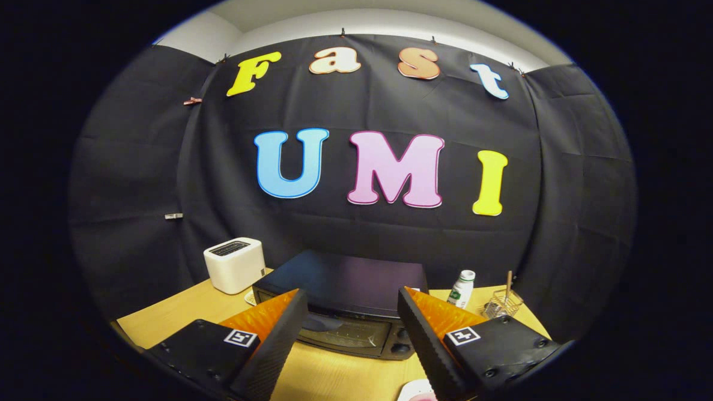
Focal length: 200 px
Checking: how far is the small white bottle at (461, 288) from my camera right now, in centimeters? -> ~37.2 cm
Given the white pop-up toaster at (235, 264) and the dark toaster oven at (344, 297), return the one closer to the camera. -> the dark toaster oven
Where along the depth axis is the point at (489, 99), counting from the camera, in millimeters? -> ~660 mm
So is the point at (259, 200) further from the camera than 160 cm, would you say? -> nope
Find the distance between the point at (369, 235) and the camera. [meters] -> ~0.725 m
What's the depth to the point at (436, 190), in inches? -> ~27.6 in
